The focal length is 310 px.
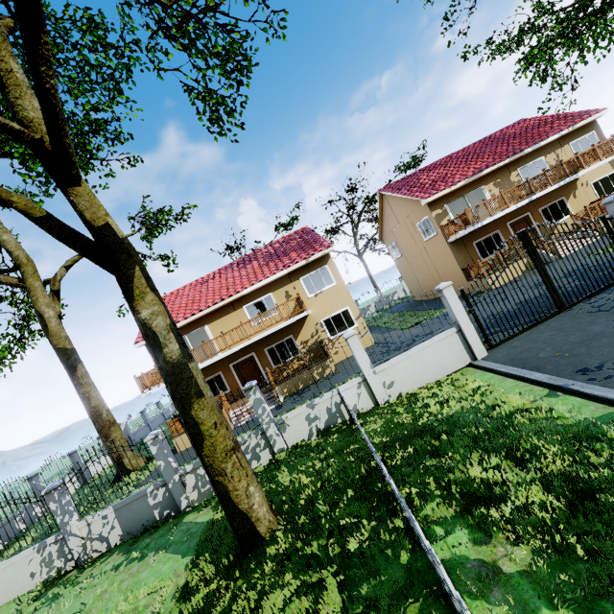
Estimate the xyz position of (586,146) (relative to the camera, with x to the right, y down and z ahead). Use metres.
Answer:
(18.73, -10.76, 20.56)

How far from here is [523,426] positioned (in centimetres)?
530

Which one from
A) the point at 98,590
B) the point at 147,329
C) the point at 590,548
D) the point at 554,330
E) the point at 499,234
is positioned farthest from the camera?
the point at 499,234

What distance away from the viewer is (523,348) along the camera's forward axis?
8.55m

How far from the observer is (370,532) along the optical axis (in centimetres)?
450

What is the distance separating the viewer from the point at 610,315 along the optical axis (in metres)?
7.93

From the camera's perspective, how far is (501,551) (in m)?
3.46

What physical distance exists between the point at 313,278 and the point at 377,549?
53.5ft

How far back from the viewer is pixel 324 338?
19.5 m

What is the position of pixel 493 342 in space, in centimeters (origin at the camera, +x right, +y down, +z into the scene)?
(619, 116, 1018)

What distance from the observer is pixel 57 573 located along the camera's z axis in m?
8.73

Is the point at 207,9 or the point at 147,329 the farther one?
the point at 207,9

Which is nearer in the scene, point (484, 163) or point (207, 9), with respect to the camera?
point (207, 9)

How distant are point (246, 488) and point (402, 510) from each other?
2.75m

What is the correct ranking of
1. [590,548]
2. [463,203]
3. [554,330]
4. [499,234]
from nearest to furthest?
[590,548] < [554,330] < [499,234] < [463,203]

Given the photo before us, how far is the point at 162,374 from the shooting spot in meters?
5.85

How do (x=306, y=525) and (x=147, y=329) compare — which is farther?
(x=147, y=329)

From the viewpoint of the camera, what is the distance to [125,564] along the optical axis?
24.2 ft

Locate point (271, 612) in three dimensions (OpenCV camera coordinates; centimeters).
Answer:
(-46, 399, 401)

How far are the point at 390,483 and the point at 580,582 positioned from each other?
198cm

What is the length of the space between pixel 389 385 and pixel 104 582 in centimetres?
854

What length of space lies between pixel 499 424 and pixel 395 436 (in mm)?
2079

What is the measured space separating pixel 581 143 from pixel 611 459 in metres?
25.5
